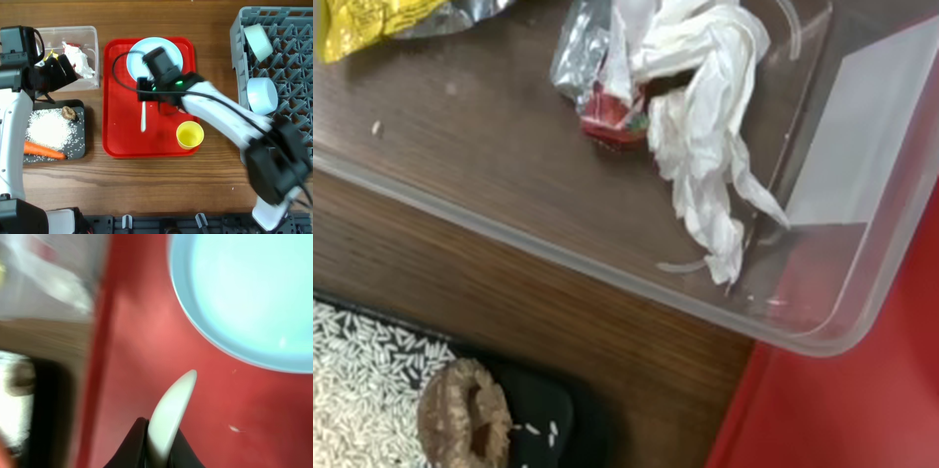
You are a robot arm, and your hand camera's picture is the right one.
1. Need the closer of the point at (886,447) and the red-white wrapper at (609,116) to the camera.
The red-white wrapper at (609,116).
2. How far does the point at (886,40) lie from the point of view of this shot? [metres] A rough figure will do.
0.26 m.
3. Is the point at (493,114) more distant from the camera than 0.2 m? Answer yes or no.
Yes.
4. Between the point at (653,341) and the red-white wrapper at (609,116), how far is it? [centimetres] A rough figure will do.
10 cm.
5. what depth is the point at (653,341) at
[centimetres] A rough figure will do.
29 cm.
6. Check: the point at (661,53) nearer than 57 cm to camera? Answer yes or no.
Yes.
